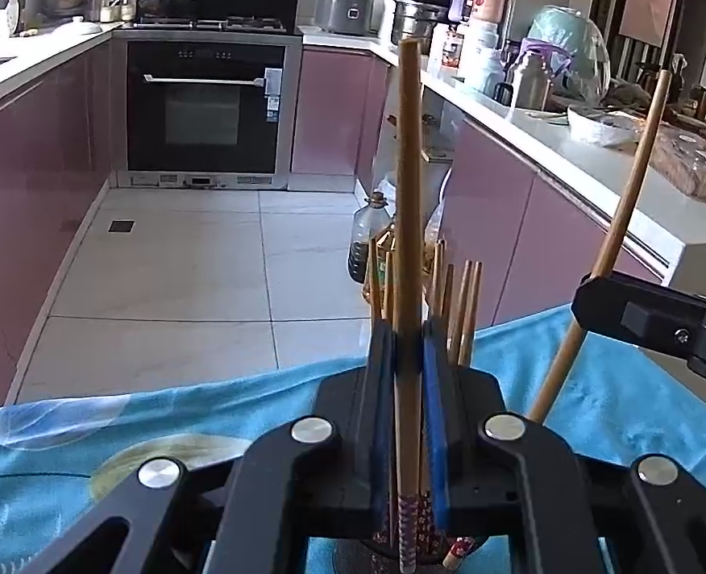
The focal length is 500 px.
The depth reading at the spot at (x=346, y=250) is 211.8cm.
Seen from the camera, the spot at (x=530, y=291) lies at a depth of 103.6cm.
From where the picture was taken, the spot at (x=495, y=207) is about 118.3cm away.
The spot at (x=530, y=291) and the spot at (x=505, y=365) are 59.7cm apart.
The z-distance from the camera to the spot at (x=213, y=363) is 147.0cm.
